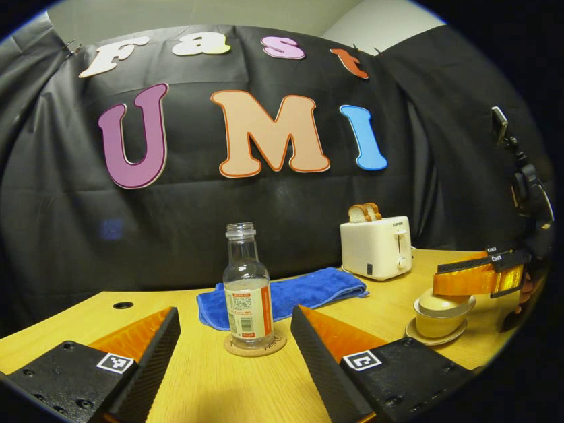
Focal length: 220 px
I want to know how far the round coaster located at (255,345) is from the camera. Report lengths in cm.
23.6

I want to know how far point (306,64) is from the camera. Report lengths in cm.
67.7

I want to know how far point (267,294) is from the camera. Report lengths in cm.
24.4

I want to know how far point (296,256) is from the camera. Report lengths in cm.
61.2

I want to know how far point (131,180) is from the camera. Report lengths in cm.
44.7

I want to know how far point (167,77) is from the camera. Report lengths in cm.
49.2

